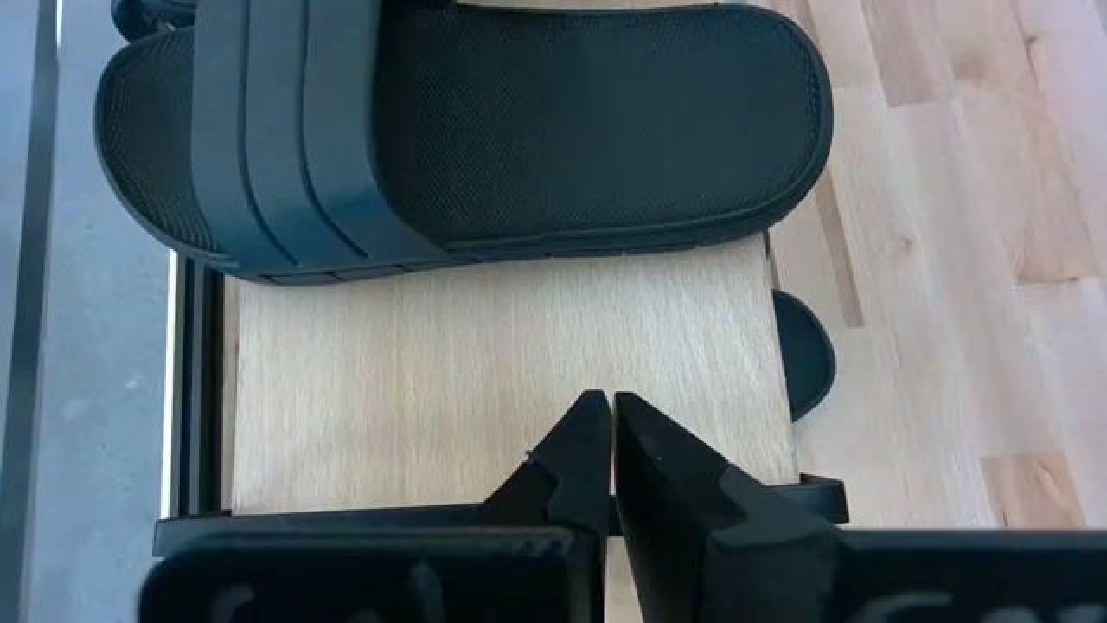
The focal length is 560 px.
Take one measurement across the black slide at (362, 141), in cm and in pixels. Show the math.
Actual span: about 24.1 cm
Edges: (97, 141), (829, 141)
Span in pixels = 829 - 97 = 732 px
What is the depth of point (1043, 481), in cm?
30.2
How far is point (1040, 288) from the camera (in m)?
0.32
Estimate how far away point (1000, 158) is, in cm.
33.8
